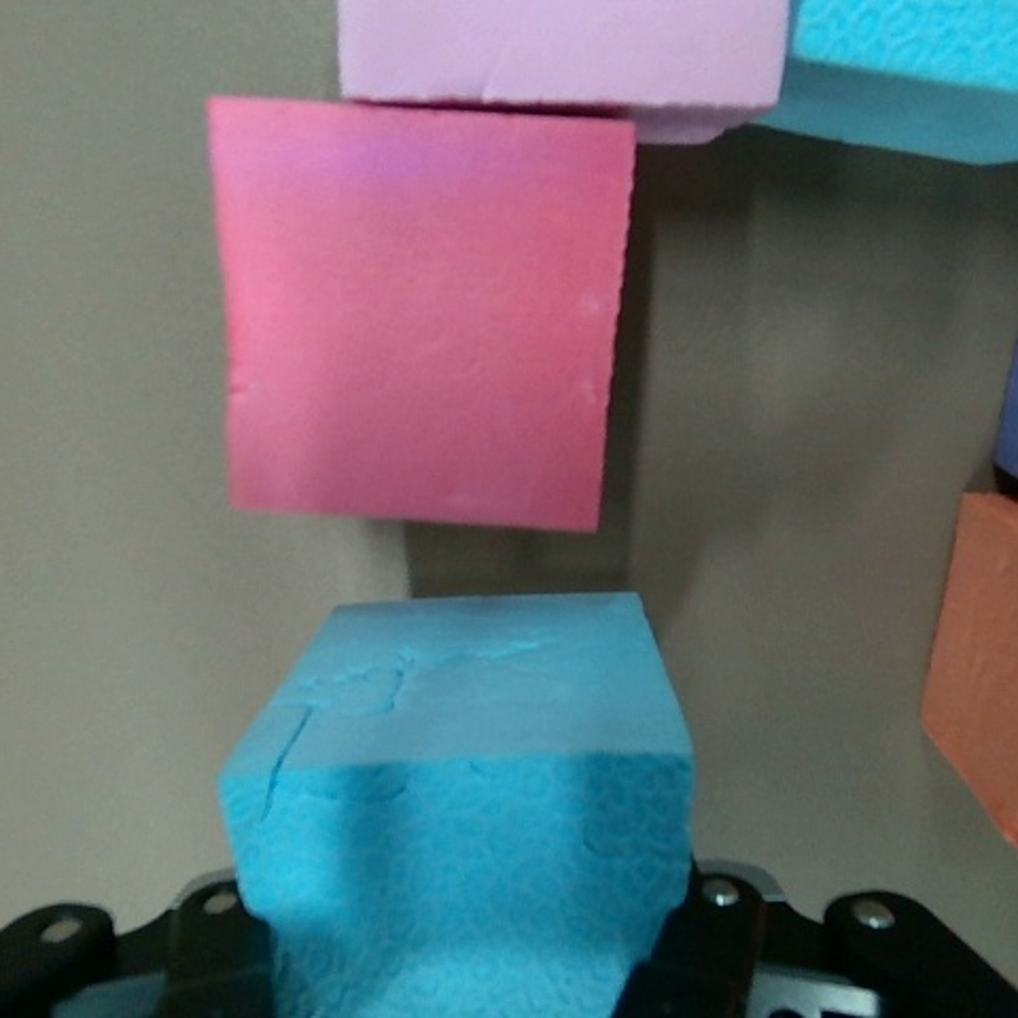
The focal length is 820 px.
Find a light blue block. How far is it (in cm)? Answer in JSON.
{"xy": [459, 794], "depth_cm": 10.1}
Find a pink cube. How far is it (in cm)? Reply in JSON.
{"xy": [683, 68], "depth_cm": 10.8}
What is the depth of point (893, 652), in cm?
20.5
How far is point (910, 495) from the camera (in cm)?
19.1
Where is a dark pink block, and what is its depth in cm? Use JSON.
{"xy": [420, 259], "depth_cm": 11.7}
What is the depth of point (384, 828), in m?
0.101
